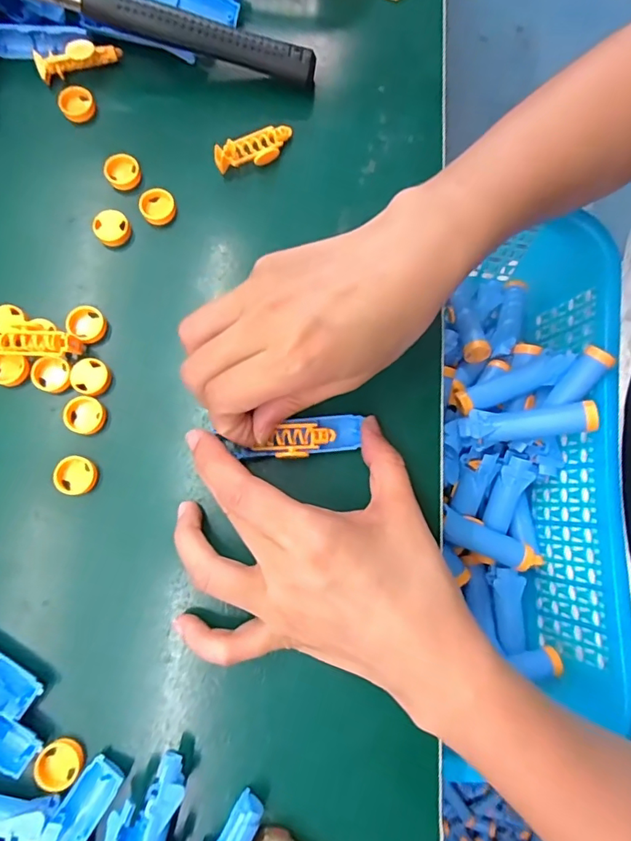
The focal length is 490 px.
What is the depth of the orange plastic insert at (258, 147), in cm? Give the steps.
Edges: (214, 163), (292, 137)
True size ~ 4.8 cm
Apparent size = sqrt((292 - 214)**2 + (163 - 137)**2) = 82 px
Distance from the camera = focal length * true size / apparent size = 490 * 4.8 / 82 = 28.7 cm
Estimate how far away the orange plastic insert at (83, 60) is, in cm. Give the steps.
Edges: (38, 74), (118, 47)
True size ~ 5.0 cm
Apparent size = sqrt((118 - 38)**2 + (74 - 47)**2) = 84 px
Distance from the camera = focal length * true size / apparent size = 490 * 5.0 / 84 = 29.2 cm
